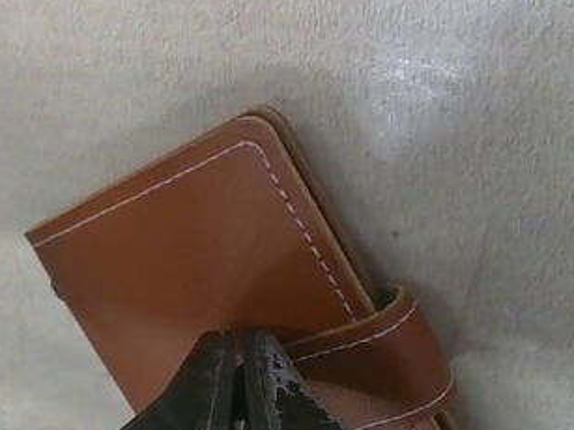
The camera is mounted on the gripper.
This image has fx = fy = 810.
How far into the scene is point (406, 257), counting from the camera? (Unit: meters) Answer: 0.153 m
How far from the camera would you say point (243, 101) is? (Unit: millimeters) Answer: 154 mm
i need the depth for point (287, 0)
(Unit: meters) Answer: 0.140 m
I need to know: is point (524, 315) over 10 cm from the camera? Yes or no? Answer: Yes
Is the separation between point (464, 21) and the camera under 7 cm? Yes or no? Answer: No
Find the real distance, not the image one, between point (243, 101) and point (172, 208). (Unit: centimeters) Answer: 2.5 cm
